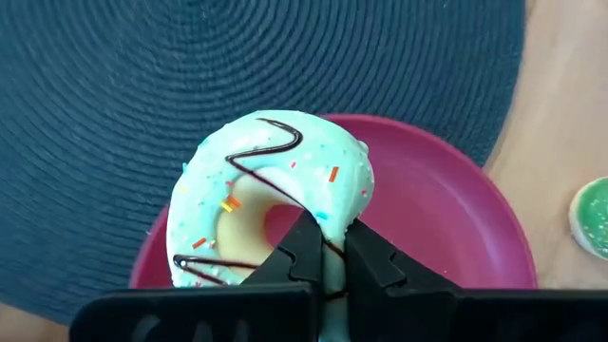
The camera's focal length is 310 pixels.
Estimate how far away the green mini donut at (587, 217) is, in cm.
17.8
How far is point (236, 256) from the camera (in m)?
0.104
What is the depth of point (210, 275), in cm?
9.9
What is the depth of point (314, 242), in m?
0.078
